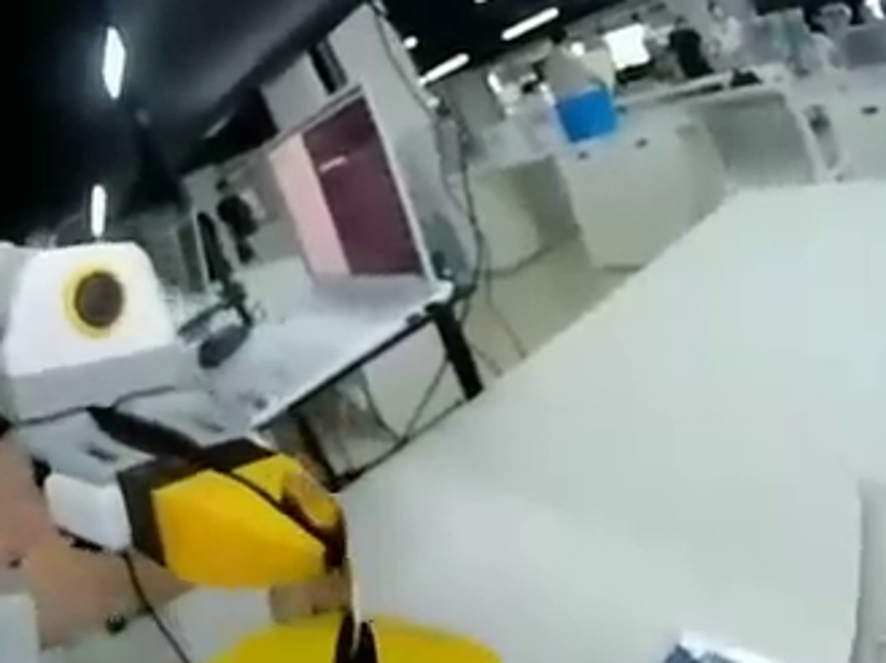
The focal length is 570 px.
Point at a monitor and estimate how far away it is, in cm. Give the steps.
Pixel: (335, 173)
Endpoints: (316, 120), (373, 274)
Apparent size = √((373 − 316)² + (274 − 120)²) = 164 px
True size ≈ 20.9 cm
Depth = focal length × true size / apparent size = 570 × 20.9 / 164 = 72.6 cm
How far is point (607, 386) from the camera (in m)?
0.549
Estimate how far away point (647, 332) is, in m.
0.606
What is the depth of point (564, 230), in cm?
356.3
